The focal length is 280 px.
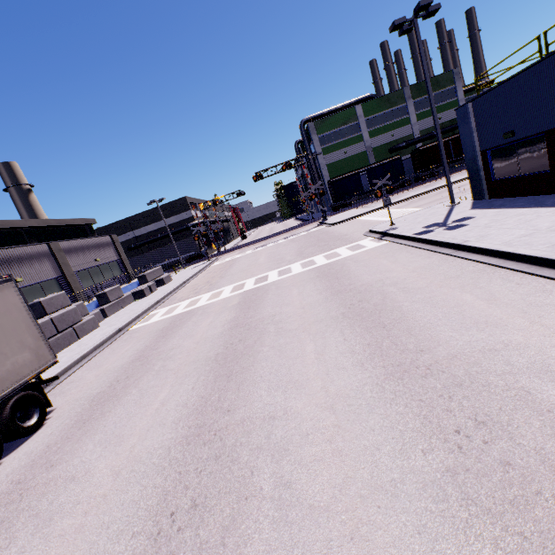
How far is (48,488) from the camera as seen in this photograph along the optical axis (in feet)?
16.6

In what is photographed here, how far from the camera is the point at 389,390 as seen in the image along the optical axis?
4491 mm

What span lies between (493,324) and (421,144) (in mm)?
51542

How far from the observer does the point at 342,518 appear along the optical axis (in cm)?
297

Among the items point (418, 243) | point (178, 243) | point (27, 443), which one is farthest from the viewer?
point (178, 243)

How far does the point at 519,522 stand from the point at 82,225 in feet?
149

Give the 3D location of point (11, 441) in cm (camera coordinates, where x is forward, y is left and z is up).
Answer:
(703, 657, -404)

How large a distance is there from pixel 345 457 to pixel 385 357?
220cm

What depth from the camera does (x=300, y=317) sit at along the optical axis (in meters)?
8.68

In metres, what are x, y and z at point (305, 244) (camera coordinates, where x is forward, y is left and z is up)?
(24.26, -2.41, 2.85)

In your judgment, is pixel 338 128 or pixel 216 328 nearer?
pixel 216 328

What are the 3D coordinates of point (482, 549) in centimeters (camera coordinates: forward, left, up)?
(239, -172, -227)

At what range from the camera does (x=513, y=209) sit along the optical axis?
1117 cm

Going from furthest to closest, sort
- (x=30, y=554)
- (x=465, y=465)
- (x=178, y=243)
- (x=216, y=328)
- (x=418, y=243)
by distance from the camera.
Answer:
(x=178, y=243) > (x=418, y=243) > (x=216, y=328) > (x=30, y=554) > (x=465, y=465)

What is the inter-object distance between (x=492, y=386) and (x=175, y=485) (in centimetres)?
470

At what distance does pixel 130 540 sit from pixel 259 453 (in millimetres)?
1817

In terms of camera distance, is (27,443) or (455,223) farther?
(455,223)

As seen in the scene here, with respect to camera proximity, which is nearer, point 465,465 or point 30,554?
point 465,465

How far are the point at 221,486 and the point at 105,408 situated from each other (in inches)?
199

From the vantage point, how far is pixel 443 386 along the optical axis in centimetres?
419

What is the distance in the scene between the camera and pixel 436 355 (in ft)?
16.1

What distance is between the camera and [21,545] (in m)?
4.05

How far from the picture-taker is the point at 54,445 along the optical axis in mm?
6387
